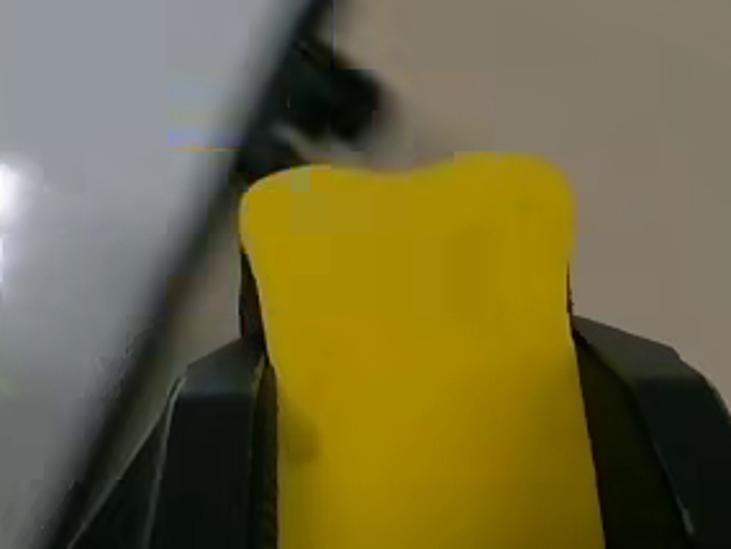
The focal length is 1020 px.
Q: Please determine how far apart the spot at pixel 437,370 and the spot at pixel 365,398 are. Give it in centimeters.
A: 0.7 centimetres
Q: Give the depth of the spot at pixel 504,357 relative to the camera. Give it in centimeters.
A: 9.0 centimetres
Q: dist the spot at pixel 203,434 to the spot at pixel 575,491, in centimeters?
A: 3.0 centimetres
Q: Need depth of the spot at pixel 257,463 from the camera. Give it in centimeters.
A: 7.7 centimetres
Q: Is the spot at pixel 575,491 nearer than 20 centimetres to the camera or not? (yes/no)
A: Yes
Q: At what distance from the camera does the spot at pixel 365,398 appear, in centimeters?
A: 8.7 centimetres
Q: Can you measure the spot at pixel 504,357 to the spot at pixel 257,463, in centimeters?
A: 2.5 centimetres
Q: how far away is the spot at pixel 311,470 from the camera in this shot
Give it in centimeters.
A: 8.3 centimetres
